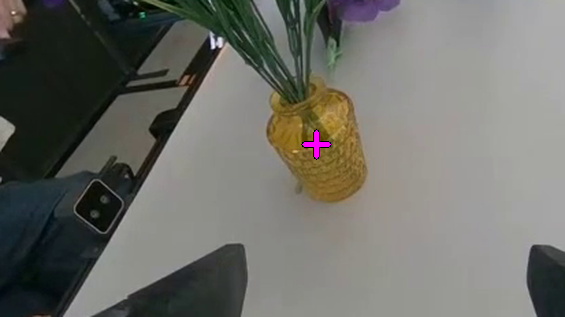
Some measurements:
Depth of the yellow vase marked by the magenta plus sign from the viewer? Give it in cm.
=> It's about 33.7 centimetres away.
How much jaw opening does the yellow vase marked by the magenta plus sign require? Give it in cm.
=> It measures about 6.6 centimetres.
